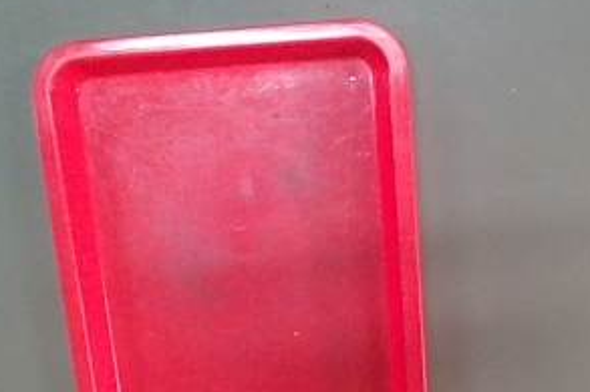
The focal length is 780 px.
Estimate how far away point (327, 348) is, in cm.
61.4
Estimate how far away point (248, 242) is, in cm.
59.5
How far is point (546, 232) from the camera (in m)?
0.60
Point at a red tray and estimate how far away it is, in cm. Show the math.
Location: (228, 169)
Endpoints: (59, 264), (414, 238)
Size in the image = √((414 − 59)² + (264 − 238)²) = 356 px
True size ≈ 26.2 cm
Depth = focal length × true size ÷ size in the image = 780 × 26.2 ÷ 356 = 57.4 cm
